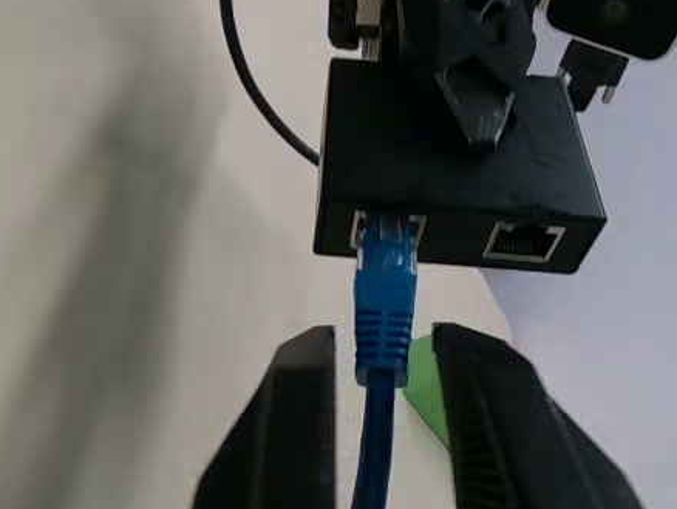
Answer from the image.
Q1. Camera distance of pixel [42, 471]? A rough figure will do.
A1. About 5 in from the camera.

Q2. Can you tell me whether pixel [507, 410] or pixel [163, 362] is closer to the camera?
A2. Looks like pixel [507, 410].

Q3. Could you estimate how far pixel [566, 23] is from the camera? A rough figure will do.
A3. Looks like 7 in.

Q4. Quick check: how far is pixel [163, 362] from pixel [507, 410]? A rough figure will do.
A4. They're about 6 in apart.

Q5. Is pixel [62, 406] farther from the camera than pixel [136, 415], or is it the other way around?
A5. Pixel [136, 415] is the more distant one.

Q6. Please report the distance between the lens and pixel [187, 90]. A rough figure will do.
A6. About 11 in.

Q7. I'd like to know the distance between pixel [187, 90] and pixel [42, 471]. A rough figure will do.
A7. Straight line: 7 in.

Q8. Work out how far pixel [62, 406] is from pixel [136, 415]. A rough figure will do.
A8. Roughly 1 in in a straight line.

